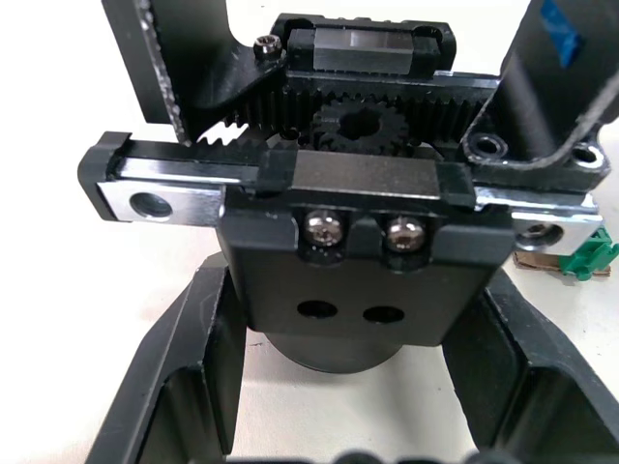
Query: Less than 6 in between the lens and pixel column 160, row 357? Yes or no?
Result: yes
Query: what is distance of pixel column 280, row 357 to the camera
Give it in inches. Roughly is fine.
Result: ~4 in
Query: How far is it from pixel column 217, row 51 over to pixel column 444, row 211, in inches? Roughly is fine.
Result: ~2 in
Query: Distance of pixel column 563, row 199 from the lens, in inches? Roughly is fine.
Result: ~2 in
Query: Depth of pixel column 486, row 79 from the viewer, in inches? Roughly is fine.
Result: ~3 in
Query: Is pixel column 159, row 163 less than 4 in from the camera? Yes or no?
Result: yes
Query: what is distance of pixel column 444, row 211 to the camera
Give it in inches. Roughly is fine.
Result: ~2 in
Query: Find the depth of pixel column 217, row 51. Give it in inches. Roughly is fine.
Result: ~3 in
